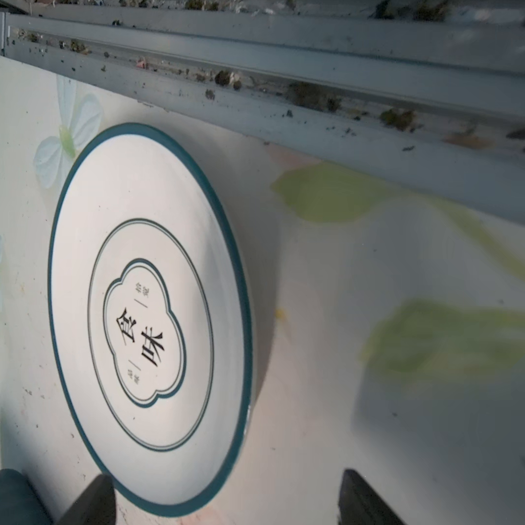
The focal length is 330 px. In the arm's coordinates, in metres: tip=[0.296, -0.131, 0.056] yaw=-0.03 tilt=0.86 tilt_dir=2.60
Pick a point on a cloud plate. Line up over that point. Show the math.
Cloud plate: at (150, 318)
Where the gripper would land: (298, 435)
Gap right in the picture ≈ -0.090 m
Gap up in the picture ≈ 0.033 m
Picture right, in the arm's axes = (cos(yaw), sin(yaw)) = (cos(-0.03), sin(-0.03)) = (1.000, -0.030)
Picture up, in the arm's axes = (-sin(yaw), cos(yaw)) = (0.030, 1.000)
Move = gap right × picture right + gap up × picture up = -0.090 × (1.000, -0.030) + 0.033 × (0.030, 1.000) = (-0.089, 0.036) m
New position = tip + move = (0.296, -0.131) + (-0.089, 0.036) = (0.207, -0.095) m
Length of the move = √((-0.089)² + 0.036²) = 0.096 m
Lined up before moving (within 0.02 m)? 0.096 ≥ 0.02, so no
